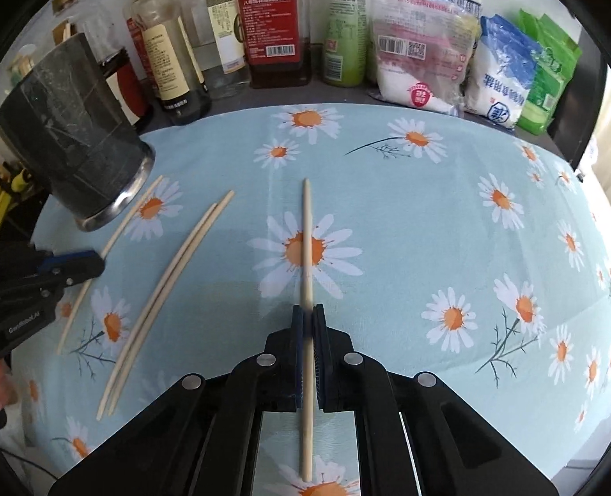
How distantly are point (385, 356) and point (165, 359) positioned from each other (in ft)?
0.425

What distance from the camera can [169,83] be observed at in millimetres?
167

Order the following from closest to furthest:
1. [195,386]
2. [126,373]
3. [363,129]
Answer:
[195,386] < [126,373] < [363,129]

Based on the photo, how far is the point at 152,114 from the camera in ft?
0.772

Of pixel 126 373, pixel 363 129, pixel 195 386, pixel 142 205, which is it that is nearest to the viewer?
pixel 195 386

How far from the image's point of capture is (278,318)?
0.421 feet

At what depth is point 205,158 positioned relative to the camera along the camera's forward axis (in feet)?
0.615

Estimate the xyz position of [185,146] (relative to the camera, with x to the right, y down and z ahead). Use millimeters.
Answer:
(-116, -100, 198)

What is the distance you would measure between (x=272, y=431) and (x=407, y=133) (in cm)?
25.5

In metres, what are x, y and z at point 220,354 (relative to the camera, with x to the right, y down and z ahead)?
(-0.048, 0.060, 0.120)

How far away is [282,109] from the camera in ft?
0.697

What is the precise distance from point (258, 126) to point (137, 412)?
0.252 meters

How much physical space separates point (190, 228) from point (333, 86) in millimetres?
229

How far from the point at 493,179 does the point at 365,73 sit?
188mm

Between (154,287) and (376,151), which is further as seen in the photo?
(376,151)

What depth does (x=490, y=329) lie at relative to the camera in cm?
11.8

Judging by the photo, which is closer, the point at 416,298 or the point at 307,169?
the point at 416,298

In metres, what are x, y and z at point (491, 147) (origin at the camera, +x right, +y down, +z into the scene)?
(0.210, -0.115, 0.194)

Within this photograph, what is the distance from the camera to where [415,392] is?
0.060m

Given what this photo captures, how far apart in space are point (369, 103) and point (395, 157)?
0.092 meters

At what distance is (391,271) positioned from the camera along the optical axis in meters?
0.139

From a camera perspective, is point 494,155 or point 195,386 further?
point 494,155

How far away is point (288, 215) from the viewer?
158 mm
